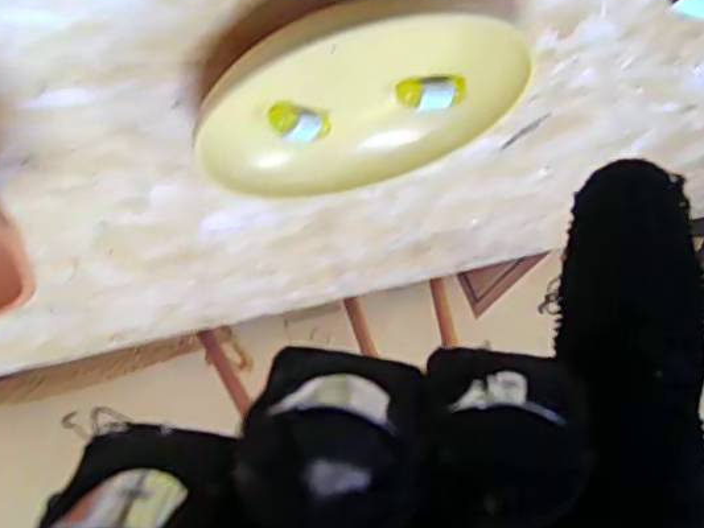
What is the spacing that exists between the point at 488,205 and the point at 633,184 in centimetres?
28.7

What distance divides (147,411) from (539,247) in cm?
30.3

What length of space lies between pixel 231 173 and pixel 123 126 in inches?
1.24

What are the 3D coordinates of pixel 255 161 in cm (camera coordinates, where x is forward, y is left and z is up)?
(22.7, 2.8, 3.1)

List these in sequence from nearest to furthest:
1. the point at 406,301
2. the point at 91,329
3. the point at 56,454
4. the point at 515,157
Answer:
the point at 515,157 < the point at 91,329 < the point at 56,454 < the point at 406,301

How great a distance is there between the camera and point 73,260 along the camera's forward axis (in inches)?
11.87

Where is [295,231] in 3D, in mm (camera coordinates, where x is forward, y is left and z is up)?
(346, 25, 15)

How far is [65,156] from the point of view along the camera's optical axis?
0.731ft

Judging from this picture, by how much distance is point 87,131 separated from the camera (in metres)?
0.214

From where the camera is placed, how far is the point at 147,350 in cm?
49.2

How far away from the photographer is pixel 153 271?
13.46 inches

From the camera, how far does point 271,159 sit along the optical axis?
0.231 m

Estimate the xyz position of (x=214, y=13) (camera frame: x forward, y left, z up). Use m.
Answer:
(0.178, 0.031, 0.059)

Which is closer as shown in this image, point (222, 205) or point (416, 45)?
point (416, 45)

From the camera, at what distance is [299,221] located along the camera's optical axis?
332 mm

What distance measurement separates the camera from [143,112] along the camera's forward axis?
0.212m

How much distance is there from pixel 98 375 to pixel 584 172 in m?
0.322

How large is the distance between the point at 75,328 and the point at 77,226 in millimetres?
135

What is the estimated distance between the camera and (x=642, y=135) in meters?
0.358

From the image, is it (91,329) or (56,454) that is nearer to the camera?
(91,329)

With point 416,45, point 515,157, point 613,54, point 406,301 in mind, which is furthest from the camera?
point 406,301

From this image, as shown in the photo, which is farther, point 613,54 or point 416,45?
point 613,54
